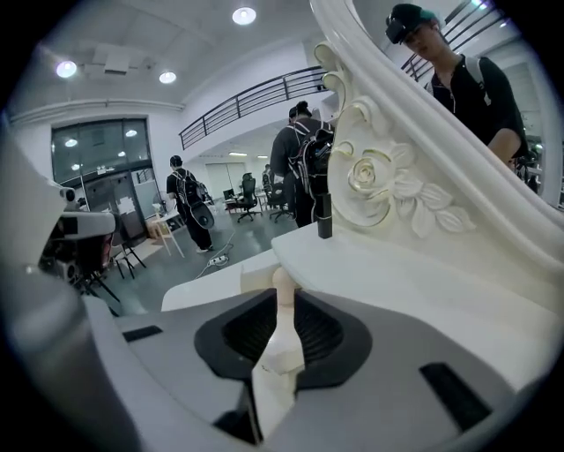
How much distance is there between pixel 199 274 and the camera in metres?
1.64

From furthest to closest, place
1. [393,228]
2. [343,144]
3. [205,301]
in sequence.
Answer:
[205,301]
[343,144]
[393,228]

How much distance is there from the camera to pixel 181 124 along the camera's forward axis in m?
3.43

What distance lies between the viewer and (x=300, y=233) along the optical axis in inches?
9.87

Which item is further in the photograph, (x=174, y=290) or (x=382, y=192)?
(x=174, y=290)

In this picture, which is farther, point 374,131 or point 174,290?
point 174,290

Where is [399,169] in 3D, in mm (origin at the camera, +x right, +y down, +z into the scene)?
(138, -67, 125)

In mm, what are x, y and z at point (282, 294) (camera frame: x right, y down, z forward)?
(-4, 106, 189)

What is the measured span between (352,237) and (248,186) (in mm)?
3158

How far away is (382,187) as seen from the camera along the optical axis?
0.14 metres

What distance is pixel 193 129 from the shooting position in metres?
3.42

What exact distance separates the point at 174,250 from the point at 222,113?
12.734 ft

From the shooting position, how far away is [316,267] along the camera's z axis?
160mm

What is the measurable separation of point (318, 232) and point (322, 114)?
75.63 inches

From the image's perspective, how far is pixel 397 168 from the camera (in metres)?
0.12

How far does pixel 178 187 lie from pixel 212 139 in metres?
2.73

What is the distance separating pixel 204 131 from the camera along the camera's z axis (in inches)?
131.43

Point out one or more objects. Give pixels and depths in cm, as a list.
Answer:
- small cream bottle (282, 286): 18.9 cm
